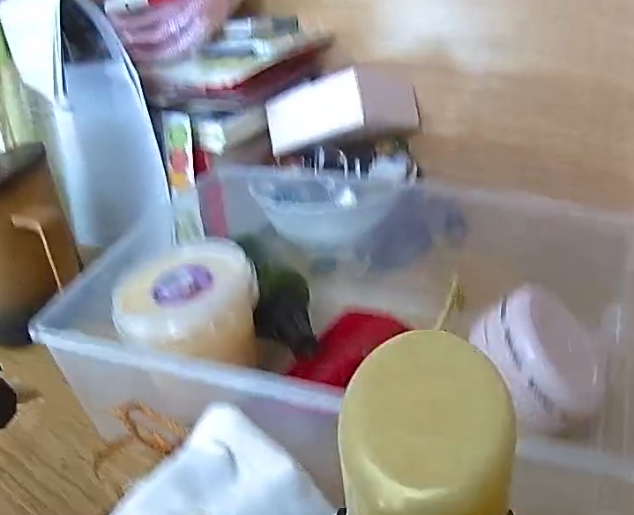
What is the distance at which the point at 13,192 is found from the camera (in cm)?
28.9

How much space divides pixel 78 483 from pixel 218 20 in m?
0.291

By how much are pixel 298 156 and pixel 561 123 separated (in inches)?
6.60

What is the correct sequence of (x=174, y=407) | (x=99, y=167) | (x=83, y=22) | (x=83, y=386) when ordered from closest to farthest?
(x=174, y=407) → (x=83, y=386) → (x=83, y=22) → (x=99, y=167)

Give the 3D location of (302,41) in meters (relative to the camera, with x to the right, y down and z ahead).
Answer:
(-0.014, -0.146, 0.349)

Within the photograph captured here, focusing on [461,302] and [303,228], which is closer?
[461,302]

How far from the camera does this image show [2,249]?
0.295 metres

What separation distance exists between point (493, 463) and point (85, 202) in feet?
1.385

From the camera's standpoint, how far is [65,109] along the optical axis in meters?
0.383

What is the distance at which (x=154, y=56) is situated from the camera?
34.1cm

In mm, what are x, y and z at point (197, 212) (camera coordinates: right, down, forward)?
(-70, -28, 318)

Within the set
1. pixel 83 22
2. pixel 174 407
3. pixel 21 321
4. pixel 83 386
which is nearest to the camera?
pixel 174 407

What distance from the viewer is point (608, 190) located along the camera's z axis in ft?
1.018

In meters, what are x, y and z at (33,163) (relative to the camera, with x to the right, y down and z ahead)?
(-0.174, -0.066, 0.301)

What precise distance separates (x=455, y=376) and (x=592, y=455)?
8.6cm

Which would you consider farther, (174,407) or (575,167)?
(575,167)

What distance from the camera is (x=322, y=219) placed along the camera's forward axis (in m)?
0.322

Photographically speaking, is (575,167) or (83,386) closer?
(83,386)

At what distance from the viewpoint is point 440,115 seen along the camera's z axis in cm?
35.8

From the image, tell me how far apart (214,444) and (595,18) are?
0.976 ft

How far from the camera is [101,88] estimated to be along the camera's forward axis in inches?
13.31

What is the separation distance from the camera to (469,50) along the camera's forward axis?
1.070 ft

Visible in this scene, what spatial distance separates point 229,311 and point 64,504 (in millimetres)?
124
